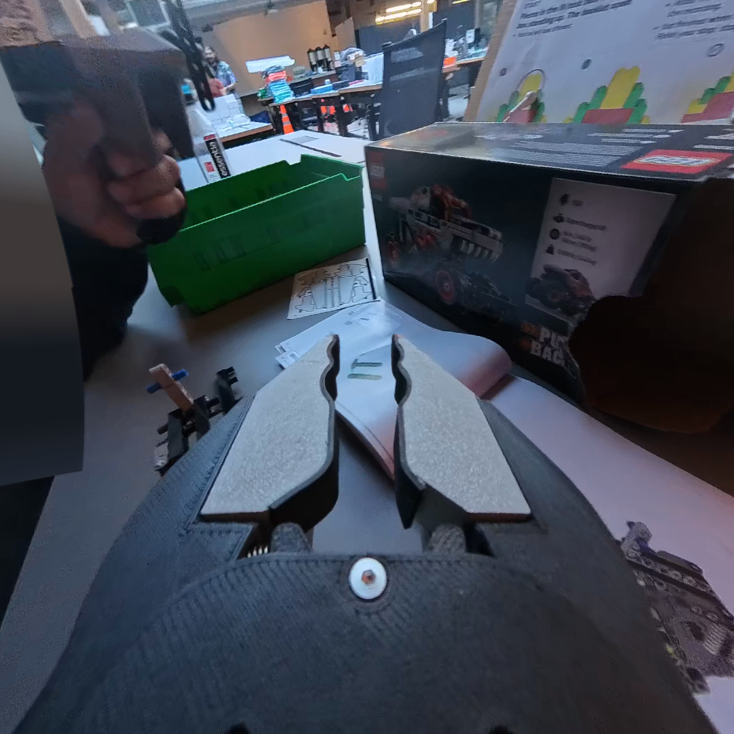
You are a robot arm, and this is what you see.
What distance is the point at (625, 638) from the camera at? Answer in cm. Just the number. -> 4.7
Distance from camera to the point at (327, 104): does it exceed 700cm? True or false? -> false
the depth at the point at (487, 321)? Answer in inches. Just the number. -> 10.1
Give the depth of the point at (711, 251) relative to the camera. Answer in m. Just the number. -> 0.146
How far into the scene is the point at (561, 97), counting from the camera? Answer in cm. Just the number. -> 27.5
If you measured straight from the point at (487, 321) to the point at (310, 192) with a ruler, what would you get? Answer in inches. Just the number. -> 10.7
